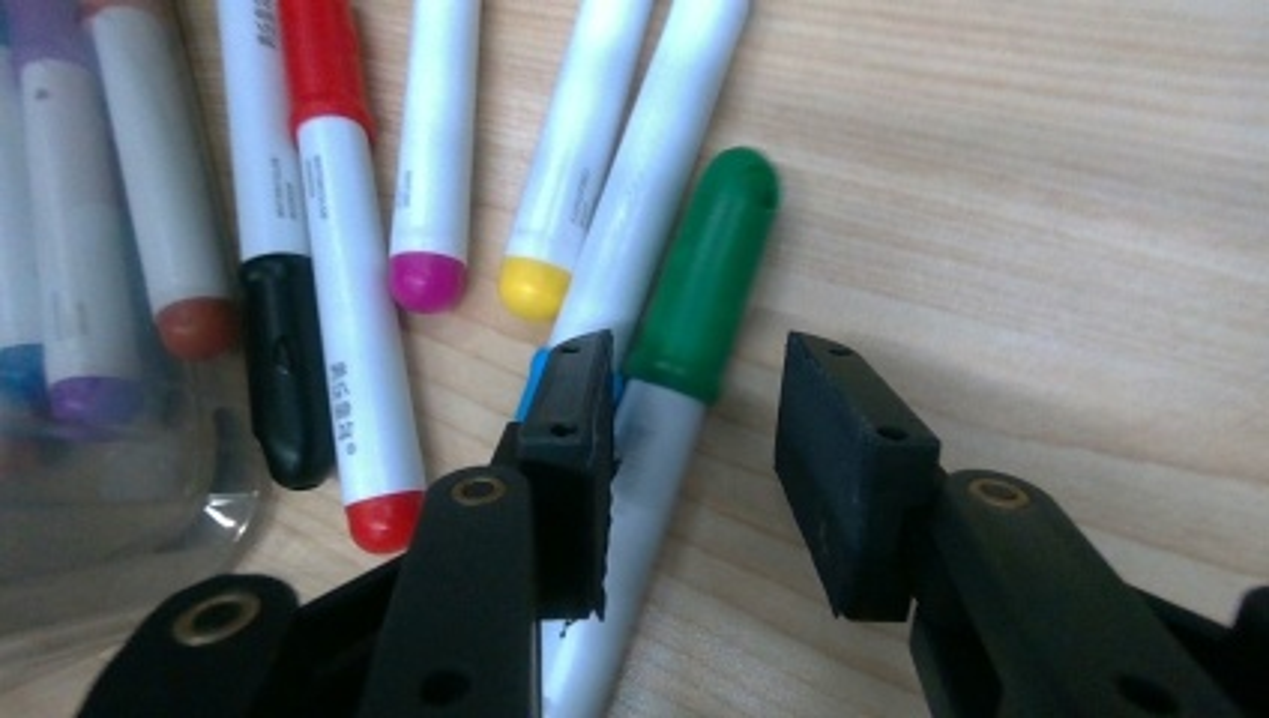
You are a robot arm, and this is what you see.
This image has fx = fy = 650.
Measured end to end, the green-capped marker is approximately 4.7 centimetres.
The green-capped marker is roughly 1.6 centimetres across.
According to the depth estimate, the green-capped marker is 11.5 centimetres from the camera.
